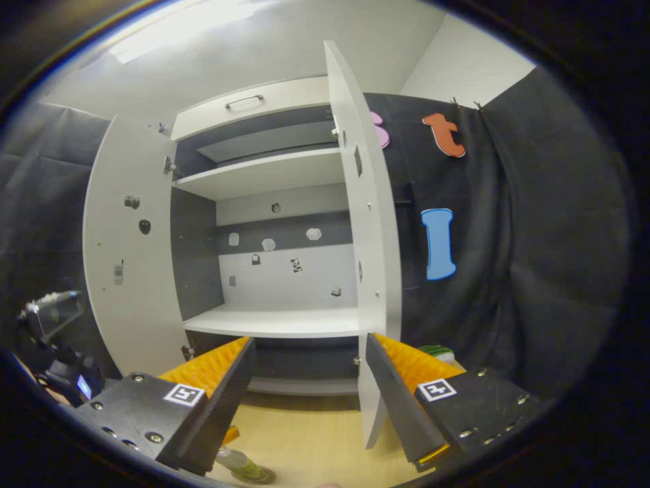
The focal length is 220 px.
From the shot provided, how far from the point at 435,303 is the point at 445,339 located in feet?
0.735

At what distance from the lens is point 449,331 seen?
30.31 inches

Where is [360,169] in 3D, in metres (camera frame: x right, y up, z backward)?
(0.044, 0.101, -0.245)

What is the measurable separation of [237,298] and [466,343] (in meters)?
1.045

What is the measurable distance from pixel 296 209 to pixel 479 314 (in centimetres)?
94.2

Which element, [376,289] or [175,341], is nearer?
[376,289]

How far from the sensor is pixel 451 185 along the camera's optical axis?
76.8cm

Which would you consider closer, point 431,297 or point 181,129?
point 181,129

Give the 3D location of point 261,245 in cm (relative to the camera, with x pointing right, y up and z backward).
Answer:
(-21.8, -0.6, -71.8)

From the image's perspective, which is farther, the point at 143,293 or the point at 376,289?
the point at 143,293

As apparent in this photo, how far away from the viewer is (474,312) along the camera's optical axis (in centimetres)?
75.9

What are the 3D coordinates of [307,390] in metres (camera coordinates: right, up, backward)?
(-0.040, -0.492, -0.504)

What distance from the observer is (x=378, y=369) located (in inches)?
4.29

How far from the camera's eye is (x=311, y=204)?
0.710 metres

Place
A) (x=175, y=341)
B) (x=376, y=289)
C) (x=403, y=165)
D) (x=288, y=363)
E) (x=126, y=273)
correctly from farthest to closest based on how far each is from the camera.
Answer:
1. (x=403, y=165)
2. (x=288, y=363)
3. (x=175, y=341)
4. (x=126, y=273)
5. (x=376, y=289)

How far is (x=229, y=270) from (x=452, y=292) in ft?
2.911

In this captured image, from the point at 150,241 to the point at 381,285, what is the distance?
0.496 metres

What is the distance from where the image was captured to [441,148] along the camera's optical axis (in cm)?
76.7

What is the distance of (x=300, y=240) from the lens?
71.1 centimetres

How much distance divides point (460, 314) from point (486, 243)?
365 millimetres

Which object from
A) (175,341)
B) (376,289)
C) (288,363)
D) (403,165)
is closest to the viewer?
(376,289)

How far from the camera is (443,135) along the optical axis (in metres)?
0.765

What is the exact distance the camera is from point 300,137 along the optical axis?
0.638 meters
